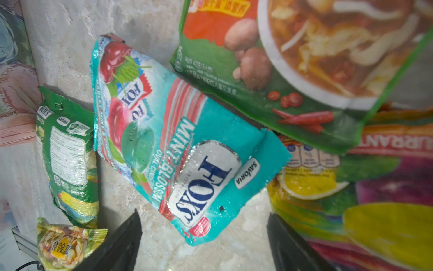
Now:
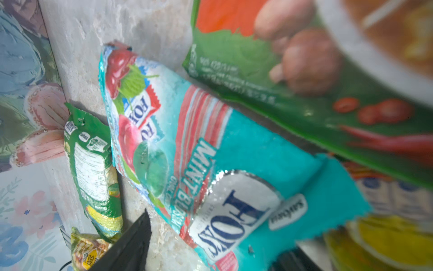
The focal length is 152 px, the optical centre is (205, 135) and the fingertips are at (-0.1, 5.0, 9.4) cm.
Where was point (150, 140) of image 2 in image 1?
[141, 119]
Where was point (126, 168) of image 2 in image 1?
[111, 149]
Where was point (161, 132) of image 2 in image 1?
[150, 112]
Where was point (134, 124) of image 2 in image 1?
[126, 106]
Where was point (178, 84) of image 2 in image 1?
[167, 75]
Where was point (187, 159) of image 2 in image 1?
[171, 134]
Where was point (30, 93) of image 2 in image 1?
[0, 72]
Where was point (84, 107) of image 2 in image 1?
[62, 92]
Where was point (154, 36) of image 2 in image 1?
[144, 34]
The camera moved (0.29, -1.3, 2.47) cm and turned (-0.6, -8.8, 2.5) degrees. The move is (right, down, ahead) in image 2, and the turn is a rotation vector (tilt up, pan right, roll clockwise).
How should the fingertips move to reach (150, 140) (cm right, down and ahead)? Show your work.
Match in image 1: (141, 119)
Lens distortion: small, but non-square pixels can throw off triangulation
Depth by eye ≈ 9.0 cm
Right of the camera = (x - centre x) · depth / focal length = (150 - 205) · 9.0 / 152 = -3.3 cm
Down from the camera = (y - centre y) · depth / focal length = (140 - 135) · 9.0 / 152 = 0.3 cm
Offset = (right, down, depth) - fingertips = (-3.3, 0.3, 9.0) - (-0.1, 5.0, 9.4) = (-3.2, -4.7, -0.4) cm
Between the fingers? no
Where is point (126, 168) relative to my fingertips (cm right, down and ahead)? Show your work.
Match in image 1: (111, 149)
Lens distortion: small
Corrected for the turn = (111, 149) rotated by (0.6, 8.8, -2.5) degrees = (141, 150)
Disparity in y = 150 - 168 = -18 px
Pixels from centre = 150 - 135 = 15 px
Depth = (focal length · move down - pixels from centre · move ahead) / disparity = (152 · (-1.3) - 15 · 2.47) / (-18) = (-197.6 - 37.05) / (-18) = -234.65 / (-18) = 13.0 cm
Right of the camera ≈ -6.7 cm
Down from the camera ≈ 2.6 cm
Offset = (right, down, depth) - fingertips = (-6.7, 2.6, 13.0) - (-0.1, 5.0, 9.4) = (-6.6, -2.4, 3.6) cm
Between the fingers? no
